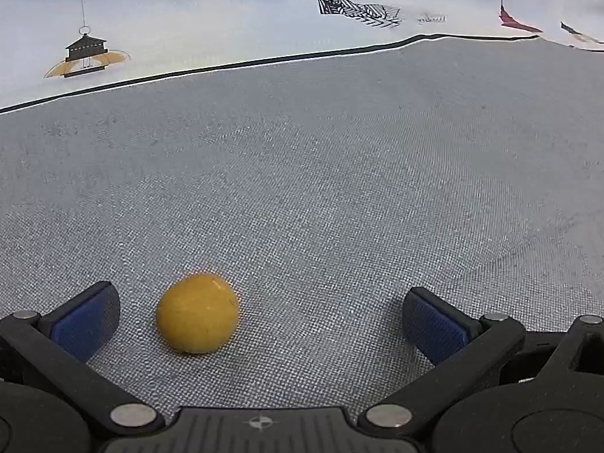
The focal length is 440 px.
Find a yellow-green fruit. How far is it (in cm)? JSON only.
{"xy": [197, 313], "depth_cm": 12.5}
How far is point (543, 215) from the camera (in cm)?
18.0
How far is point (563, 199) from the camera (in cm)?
18.8
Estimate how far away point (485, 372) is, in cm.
6.8
